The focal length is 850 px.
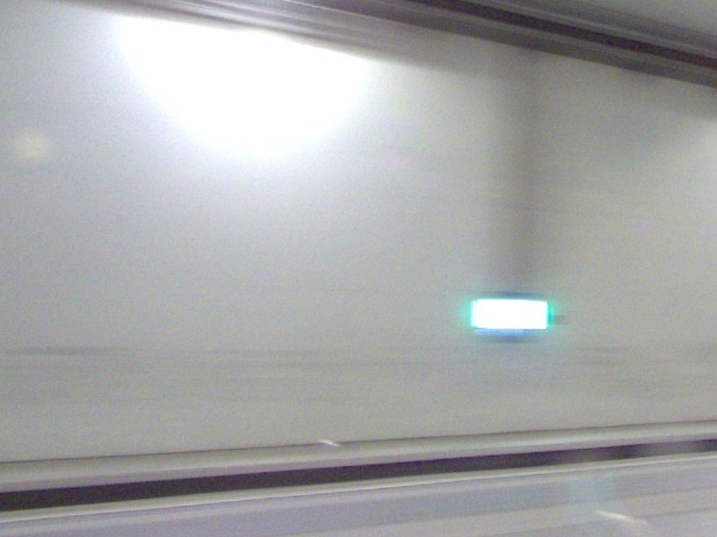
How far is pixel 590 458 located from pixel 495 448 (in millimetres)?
1014

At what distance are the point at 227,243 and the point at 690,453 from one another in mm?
5341

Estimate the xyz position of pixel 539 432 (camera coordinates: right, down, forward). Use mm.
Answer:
(2084, 1822, 9527)

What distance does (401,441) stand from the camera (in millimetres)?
9055

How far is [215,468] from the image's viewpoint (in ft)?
25.6

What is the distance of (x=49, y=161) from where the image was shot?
26.9 feet

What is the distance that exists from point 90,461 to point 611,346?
19.4ft

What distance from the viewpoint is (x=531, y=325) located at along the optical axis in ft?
32.3

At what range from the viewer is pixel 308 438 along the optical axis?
8.81 metres

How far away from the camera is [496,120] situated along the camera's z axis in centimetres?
981

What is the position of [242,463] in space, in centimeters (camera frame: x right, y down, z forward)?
(-104, 174, 810)

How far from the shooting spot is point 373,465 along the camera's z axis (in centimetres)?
810

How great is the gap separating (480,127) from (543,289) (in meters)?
1.98

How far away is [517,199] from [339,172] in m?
2.16

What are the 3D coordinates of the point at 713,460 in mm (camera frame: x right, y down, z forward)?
(3693, 1931, 8315)

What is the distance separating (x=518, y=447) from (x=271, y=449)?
246 cm

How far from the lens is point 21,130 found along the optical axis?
816 cm

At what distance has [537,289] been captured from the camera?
9.89 m
